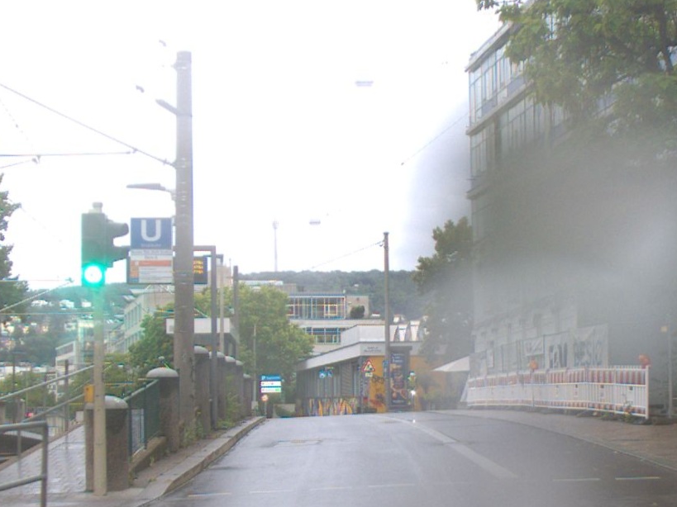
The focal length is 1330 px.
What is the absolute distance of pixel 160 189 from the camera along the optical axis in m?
23.7

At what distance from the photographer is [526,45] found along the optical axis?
27.7 m

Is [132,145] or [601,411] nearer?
[132,145]

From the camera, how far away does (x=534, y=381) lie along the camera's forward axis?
36.9 m

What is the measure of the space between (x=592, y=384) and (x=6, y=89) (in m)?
14.1

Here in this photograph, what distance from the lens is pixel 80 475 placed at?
1725 cm

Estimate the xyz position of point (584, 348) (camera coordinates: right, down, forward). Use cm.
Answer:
(581, 213, 3128)

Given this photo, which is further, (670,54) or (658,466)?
(670,54)

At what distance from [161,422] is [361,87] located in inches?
886

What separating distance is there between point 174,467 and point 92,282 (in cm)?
367

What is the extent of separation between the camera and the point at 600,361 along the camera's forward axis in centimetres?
2983

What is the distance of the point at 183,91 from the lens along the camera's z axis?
78.1 ft

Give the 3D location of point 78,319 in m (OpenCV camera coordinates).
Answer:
(-10.07, 2.44, 52.61)

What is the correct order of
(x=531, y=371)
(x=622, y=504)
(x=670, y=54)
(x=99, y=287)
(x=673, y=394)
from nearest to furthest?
1. (x=622, y=504)
2. (x=99, y=287)
3. (x=673, y=394)
4. (x=670, y=54)
5. (x=531, y=371)

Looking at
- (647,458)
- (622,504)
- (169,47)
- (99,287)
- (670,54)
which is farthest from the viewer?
(670,54)

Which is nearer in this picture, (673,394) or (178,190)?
(178,190)

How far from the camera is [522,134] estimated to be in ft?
219

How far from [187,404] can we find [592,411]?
10.8m

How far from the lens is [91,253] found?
15342mm

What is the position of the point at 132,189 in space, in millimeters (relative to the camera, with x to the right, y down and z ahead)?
(-3597, -1064, 23852)

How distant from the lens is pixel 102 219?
15.4m

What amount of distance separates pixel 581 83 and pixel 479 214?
43.4 m

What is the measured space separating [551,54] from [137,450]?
15.0 meters
